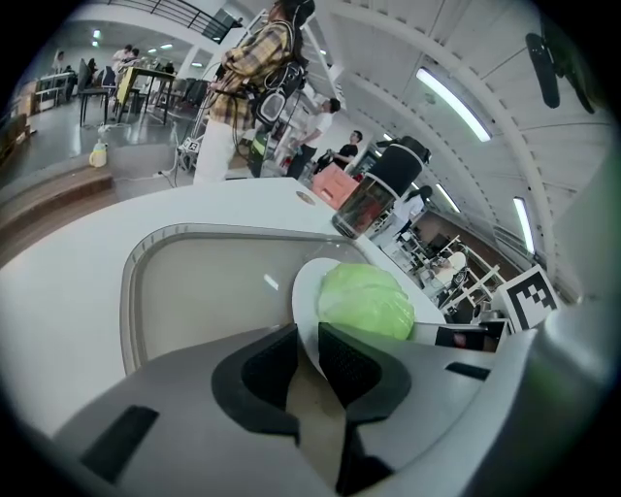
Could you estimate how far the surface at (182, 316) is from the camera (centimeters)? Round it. approximately 7 centimeters
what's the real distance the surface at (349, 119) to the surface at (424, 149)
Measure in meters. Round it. approximately 6.18 meters
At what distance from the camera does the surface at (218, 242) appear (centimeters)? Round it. approximately 13 centimeters
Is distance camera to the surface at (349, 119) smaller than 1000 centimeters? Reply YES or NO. YES
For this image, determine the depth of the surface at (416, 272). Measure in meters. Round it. approximately 4.04 meters
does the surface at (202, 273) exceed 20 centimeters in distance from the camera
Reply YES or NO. NO
